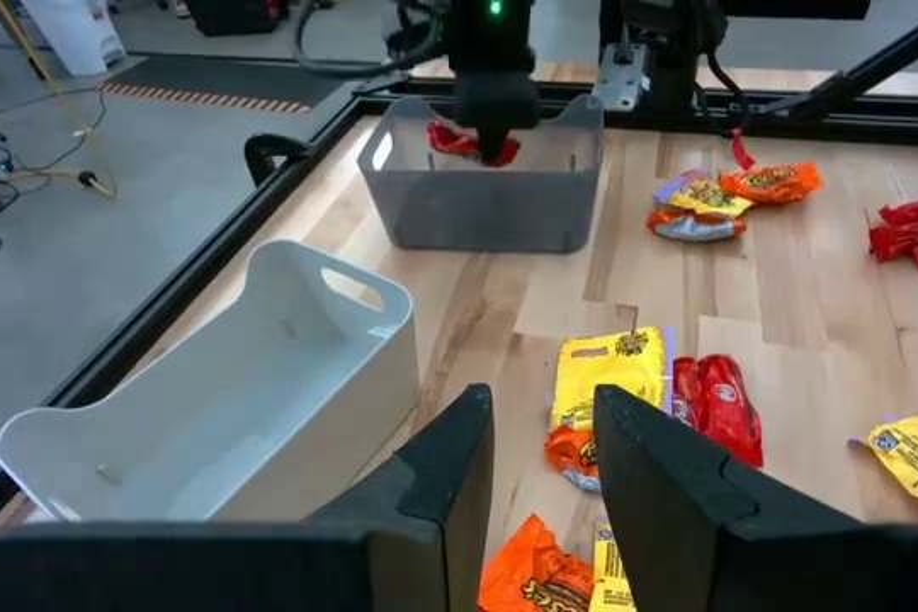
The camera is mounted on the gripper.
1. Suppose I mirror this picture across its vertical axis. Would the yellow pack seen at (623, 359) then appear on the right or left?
Left.
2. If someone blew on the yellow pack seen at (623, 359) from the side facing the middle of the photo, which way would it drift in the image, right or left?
Right.
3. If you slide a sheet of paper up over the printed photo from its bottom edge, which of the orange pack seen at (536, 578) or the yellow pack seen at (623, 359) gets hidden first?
The orange pack.
